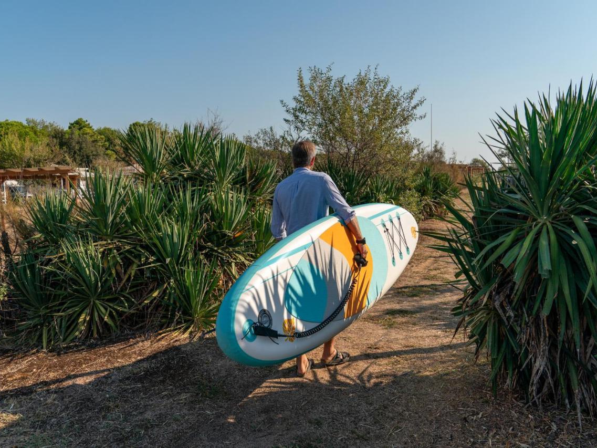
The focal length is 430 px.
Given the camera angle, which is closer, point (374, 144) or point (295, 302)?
point (295, 302)

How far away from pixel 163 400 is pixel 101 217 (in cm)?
232

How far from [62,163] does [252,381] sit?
36.1 m

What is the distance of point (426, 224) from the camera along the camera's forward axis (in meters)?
12.6

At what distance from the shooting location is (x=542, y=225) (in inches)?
103

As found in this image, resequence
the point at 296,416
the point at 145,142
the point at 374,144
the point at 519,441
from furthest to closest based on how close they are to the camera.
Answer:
the point at 374,144 → the point at 145,142 → the point at 296,416 → the point at 519,441

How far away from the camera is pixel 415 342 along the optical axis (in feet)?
14.1

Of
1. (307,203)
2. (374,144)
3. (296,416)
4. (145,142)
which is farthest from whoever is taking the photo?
(374,144)

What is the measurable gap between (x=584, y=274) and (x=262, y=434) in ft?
7.35

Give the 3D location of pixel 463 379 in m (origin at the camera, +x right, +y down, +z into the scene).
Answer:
(1.28, 1.21, 3.33)

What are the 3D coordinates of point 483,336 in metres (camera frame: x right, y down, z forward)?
(1.32, 0.80, 3.07)

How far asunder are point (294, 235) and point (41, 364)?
109 inches

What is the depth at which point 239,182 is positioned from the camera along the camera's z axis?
6.73 metres

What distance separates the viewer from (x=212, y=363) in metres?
4.01

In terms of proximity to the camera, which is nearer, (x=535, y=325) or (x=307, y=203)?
(x=535, y=325)

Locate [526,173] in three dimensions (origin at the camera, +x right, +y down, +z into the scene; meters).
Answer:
(1.38, -0.31, 2.60)

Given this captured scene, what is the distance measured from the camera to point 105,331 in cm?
475

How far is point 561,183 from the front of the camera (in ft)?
8.63

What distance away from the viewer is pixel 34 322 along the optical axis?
4.52 metres

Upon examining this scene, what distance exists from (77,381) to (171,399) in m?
0.97

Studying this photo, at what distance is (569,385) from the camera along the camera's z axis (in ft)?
9.04

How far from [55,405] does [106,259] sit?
169 centimetres

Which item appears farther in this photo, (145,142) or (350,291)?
(145,142)
